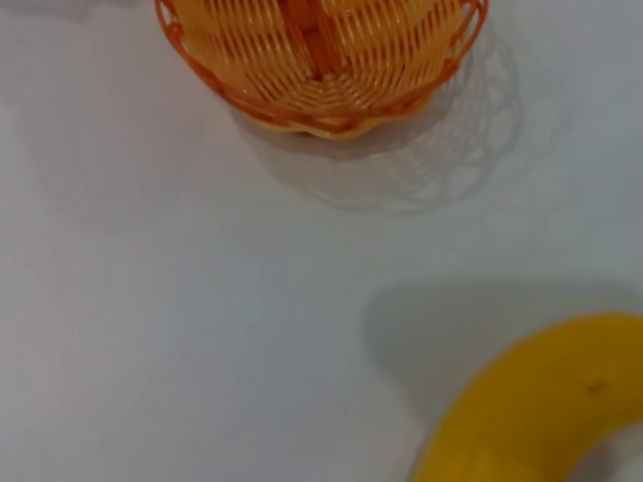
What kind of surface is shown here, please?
It is a plain, smooth surface in a pale white or grey.
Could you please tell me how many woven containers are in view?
Just one.
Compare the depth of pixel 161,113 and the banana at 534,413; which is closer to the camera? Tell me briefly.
It looks like the banana at 534,413 is nearer.
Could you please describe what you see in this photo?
An orange-brown woven basket is partly visible at the top of the view, and a curved yellow object that looks like a banana is at the lower right. Both cast soft shadows on the plain, pale surface between them. The image is somewhat blurry, especially around the yellow object.
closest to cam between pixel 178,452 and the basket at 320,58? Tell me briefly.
That would be pixel 178,452.
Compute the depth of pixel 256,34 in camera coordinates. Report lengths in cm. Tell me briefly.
25.5 centimeters.
